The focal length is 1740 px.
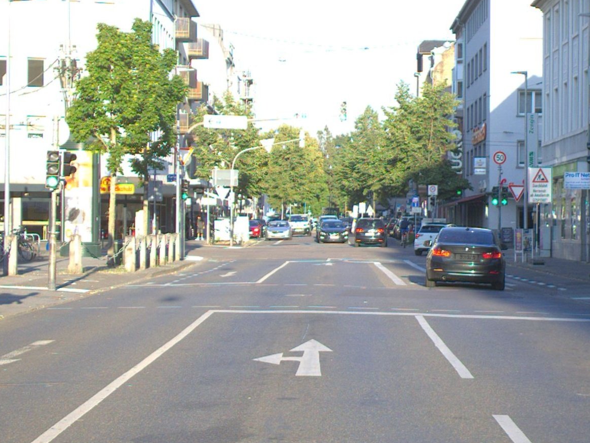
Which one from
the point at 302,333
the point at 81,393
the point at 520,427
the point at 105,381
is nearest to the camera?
the point at 520,427

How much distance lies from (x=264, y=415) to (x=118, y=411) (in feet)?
3.93

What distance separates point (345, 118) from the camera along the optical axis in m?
72.6

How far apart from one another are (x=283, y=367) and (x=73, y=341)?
5086 mm

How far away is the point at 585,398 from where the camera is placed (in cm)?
1425

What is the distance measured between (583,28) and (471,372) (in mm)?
55587

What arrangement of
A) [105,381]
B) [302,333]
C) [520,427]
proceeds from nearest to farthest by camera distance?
[520,427]
[105,381]
[302,333]

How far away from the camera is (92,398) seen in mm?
14212

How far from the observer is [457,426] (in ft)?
40.6

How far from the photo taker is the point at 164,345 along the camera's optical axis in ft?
65.2

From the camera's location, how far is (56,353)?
1926 cm

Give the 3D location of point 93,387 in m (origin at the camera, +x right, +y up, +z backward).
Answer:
(-1.75, -1.43, -15.18)

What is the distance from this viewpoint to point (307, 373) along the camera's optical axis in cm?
1617

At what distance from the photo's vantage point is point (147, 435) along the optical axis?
39.0 feet

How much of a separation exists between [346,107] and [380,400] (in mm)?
59350

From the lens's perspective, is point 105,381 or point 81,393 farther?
point 105,381

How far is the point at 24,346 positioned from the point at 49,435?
862cm

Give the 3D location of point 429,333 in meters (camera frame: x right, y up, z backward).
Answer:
(1.66, -1.37, -21.51)

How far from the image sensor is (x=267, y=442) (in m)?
11.3

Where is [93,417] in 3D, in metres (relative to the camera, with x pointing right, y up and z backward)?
(-1.48, -1.43, -12.88)

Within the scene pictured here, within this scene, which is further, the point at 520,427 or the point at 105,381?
the point at 105,381

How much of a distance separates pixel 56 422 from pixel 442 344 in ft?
27.1
